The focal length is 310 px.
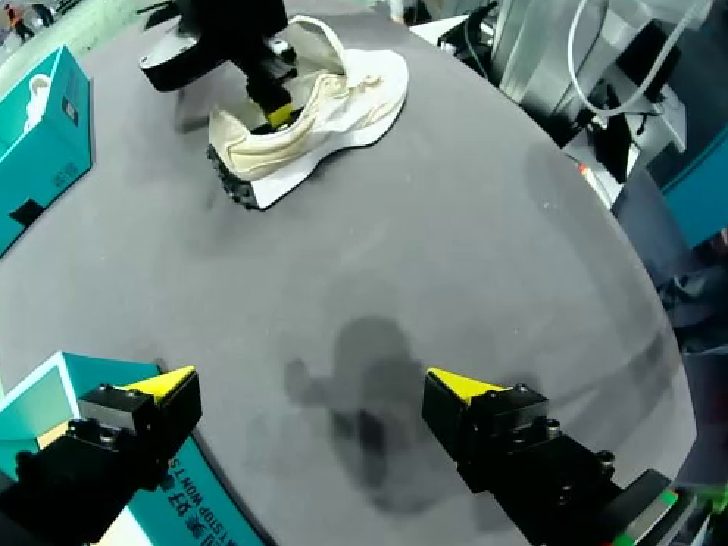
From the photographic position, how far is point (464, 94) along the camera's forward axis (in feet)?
1.328

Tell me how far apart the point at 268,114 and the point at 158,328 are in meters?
0.254

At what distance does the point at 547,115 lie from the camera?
65.7cm

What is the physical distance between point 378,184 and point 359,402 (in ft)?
0.767

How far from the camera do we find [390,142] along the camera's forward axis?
14.40 inches

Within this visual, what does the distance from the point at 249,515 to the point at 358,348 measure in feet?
0.712

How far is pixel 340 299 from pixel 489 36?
3.587 ft

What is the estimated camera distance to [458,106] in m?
0.395

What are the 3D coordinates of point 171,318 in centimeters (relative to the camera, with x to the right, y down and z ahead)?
(-20.5, 5.1, 28.6)

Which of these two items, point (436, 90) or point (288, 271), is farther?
point (436, 90)

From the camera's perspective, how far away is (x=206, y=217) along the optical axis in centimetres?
32.3

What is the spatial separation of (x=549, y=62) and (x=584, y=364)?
0.655 metres

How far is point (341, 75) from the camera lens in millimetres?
272

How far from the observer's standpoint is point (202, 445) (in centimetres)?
25.0

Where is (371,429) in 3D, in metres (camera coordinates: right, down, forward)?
(0.010, 0.148, 0.271)

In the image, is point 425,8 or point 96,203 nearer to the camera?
point 96,203

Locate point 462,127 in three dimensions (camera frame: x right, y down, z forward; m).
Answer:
(0.141, -0.198, 0.382)

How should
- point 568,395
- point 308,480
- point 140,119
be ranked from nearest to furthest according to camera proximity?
point 308,480
point 568,395
point 140,119

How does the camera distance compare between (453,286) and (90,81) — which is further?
(90,81)

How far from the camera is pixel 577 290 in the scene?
32.5 centimetres

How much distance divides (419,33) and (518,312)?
929 mm

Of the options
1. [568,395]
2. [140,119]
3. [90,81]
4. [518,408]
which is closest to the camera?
[518,408]

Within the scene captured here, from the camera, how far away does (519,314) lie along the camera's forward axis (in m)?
0.312
